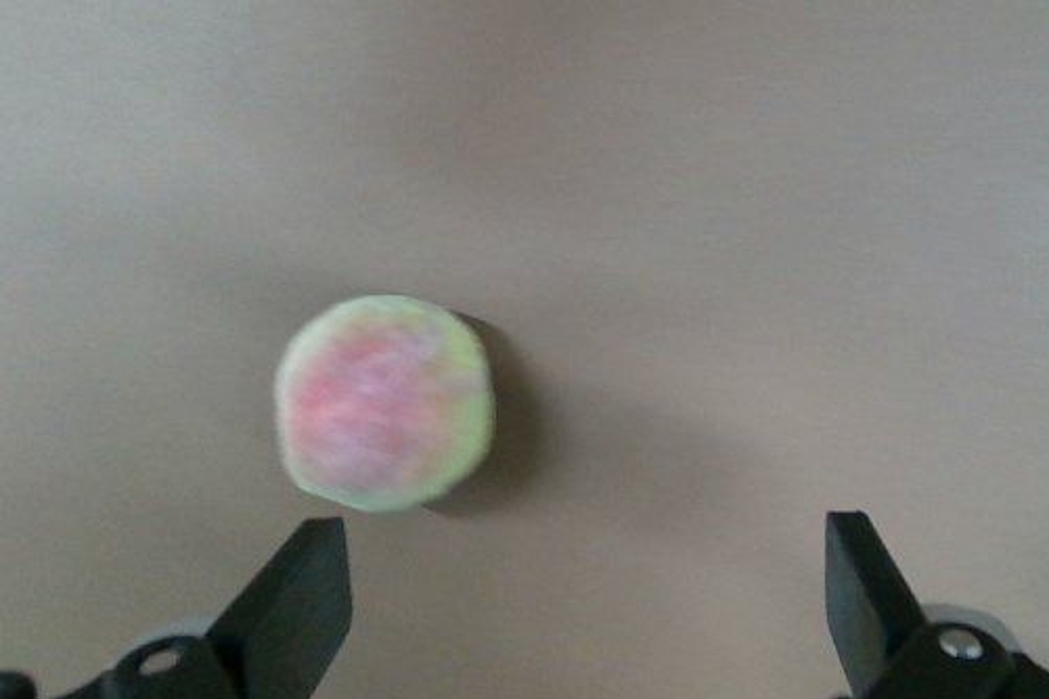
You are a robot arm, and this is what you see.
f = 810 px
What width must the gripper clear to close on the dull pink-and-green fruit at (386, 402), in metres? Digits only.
0.076
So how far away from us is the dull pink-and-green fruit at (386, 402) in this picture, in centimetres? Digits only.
26.7
